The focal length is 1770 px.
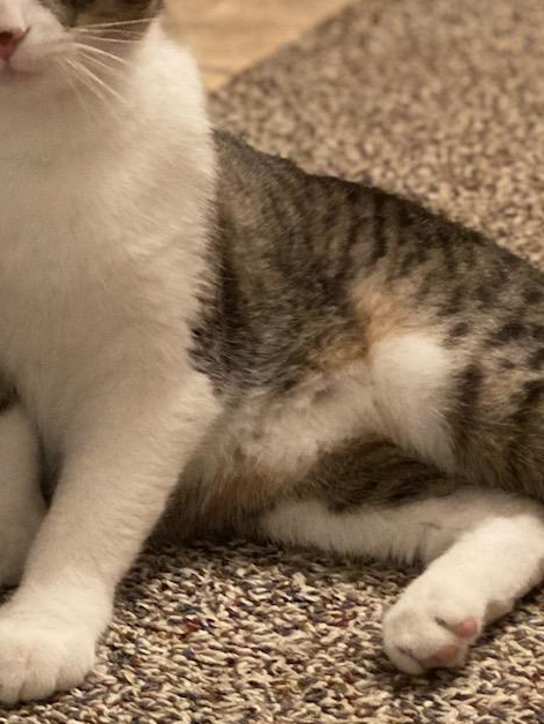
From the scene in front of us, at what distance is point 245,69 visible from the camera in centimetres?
271

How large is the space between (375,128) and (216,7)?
0.63m

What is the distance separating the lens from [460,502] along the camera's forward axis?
1564mm

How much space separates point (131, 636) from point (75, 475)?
14 cm

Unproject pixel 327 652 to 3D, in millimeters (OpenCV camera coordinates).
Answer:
(46, 237, 1467)

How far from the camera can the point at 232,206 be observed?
1.61 meters

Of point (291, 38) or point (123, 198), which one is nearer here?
point (123, 198)

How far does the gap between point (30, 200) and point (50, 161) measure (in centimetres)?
4

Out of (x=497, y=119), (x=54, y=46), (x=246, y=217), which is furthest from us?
(x=497, y=119)

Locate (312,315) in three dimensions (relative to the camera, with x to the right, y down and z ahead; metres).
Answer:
(0.04, -0.04, 1.62)

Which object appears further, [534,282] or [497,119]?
[497,119]

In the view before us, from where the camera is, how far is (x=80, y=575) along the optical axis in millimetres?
1465

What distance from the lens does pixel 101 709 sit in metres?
1.40

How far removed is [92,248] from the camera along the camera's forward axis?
1462 millimetres

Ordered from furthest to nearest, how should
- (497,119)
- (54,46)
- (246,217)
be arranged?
(497,119) → (246,217) → (54,46)

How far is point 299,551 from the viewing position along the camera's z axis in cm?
161

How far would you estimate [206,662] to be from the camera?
1.46 metres

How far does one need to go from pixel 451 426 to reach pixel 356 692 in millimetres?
264

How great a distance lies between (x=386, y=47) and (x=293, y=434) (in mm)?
1366

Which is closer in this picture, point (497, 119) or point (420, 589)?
point (420, 589)

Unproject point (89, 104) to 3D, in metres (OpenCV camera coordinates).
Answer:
(-0.15, -0.21, 1.45)

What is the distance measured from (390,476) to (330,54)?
4.36 feet

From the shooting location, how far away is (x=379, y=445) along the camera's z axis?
1598 mm
